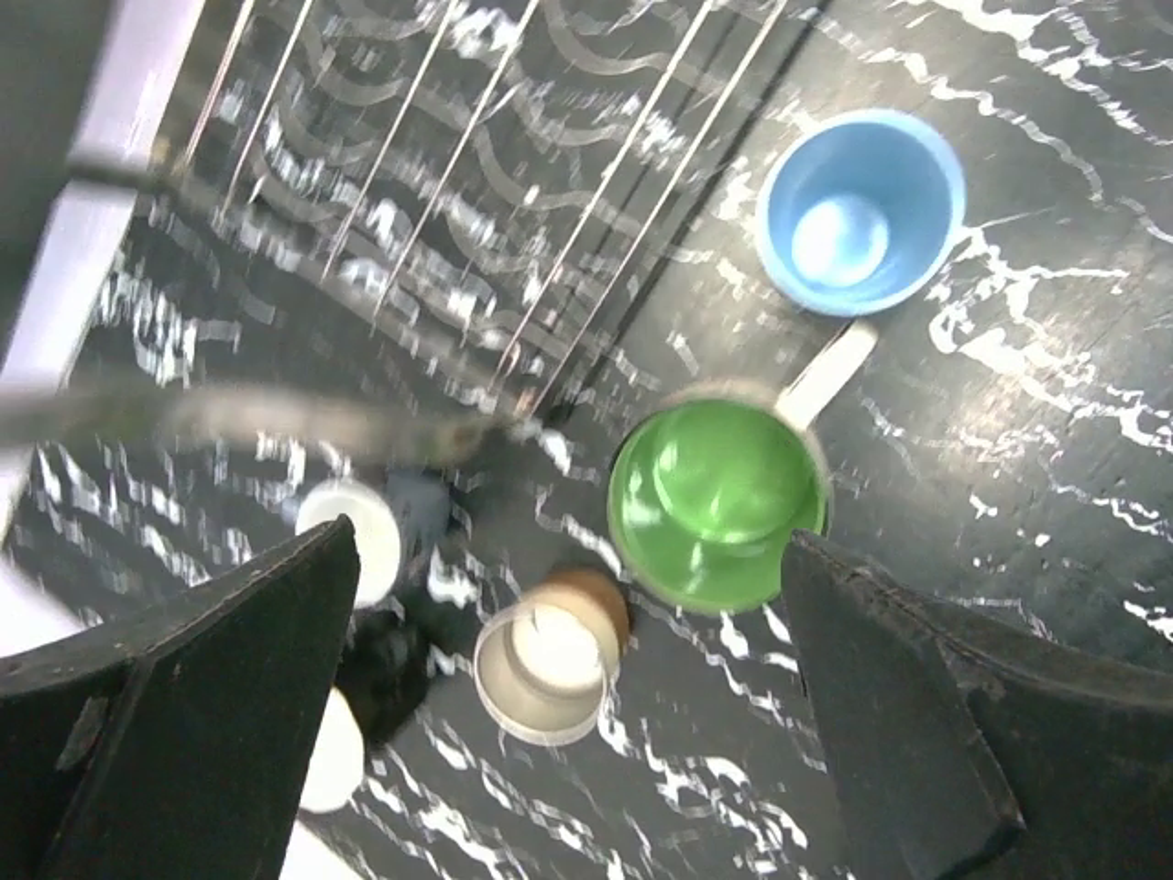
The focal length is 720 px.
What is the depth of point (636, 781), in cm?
47.8
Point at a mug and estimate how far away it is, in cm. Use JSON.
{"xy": [719, 475], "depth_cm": 35.1}
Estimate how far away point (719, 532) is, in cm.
36.1
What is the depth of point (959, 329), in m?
0.379
